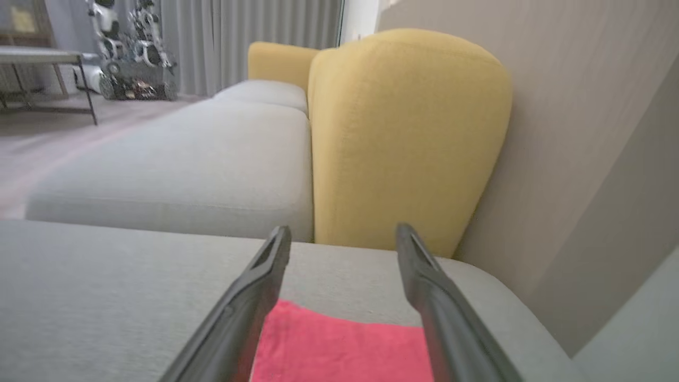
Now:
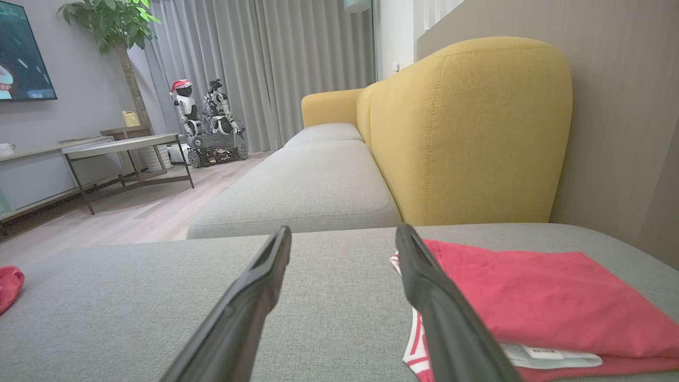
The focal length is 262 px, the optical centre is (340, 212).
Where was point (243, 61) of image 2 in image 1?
out of view
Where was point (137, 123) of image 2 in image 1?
[31, 28]
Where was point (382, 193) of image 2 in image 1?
[295, 187]
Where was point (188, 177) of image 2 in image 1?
[89, 111]
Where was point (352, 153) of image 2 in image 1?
[283, 126]
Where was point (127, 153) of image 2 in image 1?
[11, 66]
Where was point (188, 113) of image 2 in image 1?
[106, 30]
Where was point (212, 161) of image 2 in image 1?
[130, 95]
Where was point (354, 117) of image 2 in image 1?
[305, 81]
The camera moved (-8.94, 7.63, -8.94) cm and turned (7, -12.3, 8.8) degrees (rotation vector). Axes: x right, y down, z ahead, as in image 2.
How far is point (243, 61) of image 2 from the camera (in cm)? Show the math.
Match in image 1: out of view, so can't triangulate
Depth by eye ≈ 336.4 cm
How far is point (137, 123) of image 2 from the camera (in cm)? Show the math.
Match in image 1: (31, 28)
Lens distortion: too large to triangulate
Depth by eye ≈ 273.6 cm
